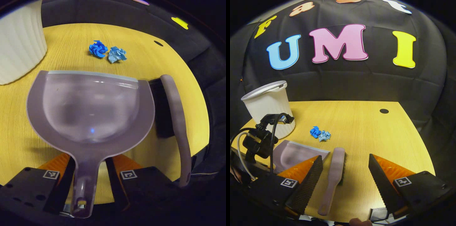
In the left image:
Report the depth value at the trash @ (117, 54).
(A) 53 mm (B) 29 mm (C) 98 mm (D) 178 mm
(D)
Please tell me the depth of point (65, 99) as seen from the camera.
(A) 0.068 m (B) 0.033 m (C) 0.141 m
(C)
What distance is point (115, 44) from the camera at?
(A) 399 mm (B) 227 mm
(B)
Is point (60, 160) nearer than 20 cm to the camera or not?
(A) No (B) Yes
(B)
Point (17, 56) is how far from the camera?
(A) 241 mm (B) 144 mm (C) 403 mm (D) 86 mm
(D)
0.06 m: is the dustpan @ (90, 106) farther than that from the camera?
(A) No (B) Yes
(B)
